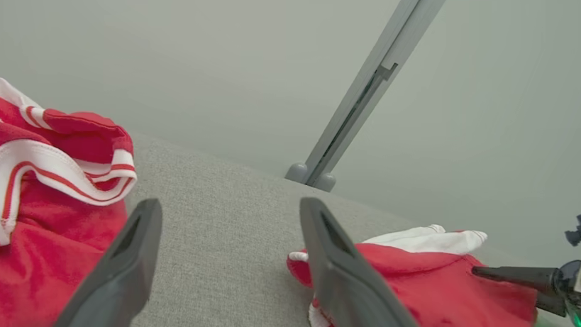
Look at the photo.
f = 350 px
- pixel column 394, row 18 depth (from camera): 0.657m
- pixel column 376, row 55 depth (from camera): 0.688m
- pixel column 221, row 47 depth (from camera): 0.634m
